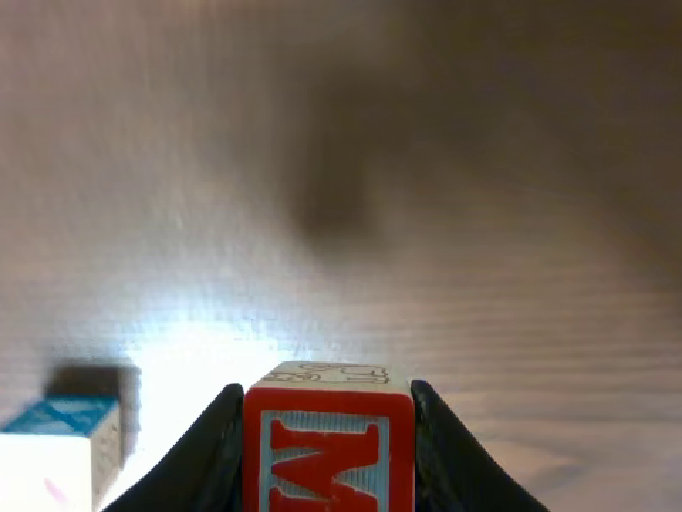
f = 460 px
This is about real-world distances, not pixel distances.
The spot at [588, 367] and the spot at [260, 181] are 5.9 inches apart.
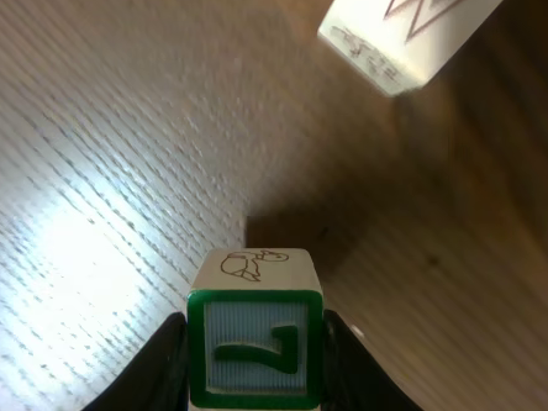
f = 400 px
The spot at [410, 203] and the spot at [358, 237] are 0.8 inches apart.
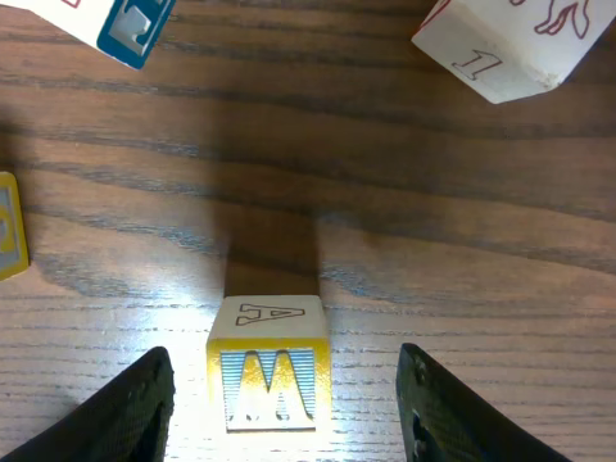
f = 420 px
The spot at [244, 331] and the spot at [76, 213] are 2.5 inches apart.
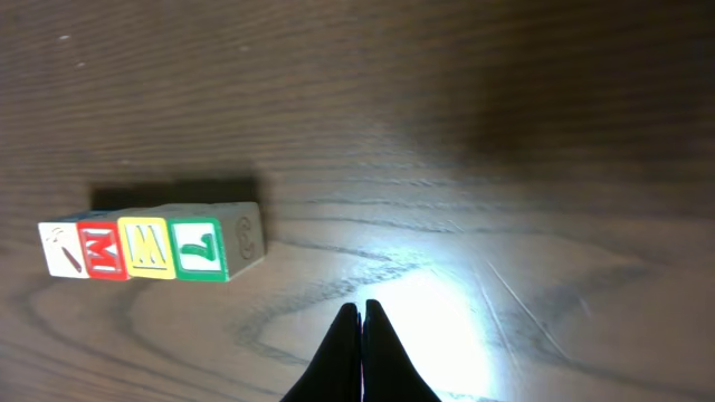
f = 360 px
The spot at [197, 326] and the spot at [257, 151] are 4.5 inches apart.
